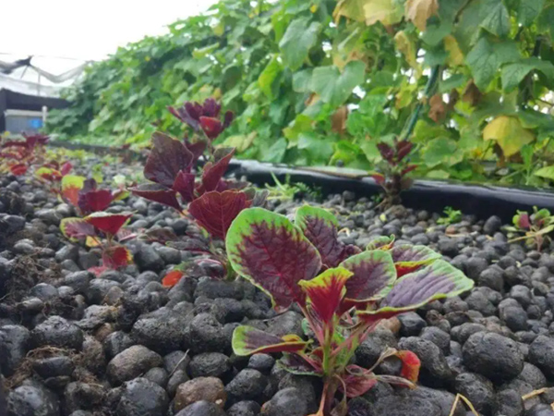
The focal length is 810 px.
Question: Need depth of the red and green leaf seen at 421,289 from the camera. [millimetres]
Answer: about 279mm

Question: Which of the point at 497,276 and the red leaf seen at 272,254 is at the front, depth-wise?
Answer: the red leaf seen at 272,254

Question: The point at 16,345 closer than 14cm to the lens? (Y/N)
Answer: N

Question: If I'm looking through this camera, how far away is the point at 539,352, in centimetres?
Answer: about 33.3cm

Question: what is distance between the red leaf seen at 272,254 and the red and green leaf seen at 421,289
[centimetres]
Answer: about 5.3cm

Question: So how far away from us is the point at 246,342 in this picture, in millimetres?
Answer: about 285mm

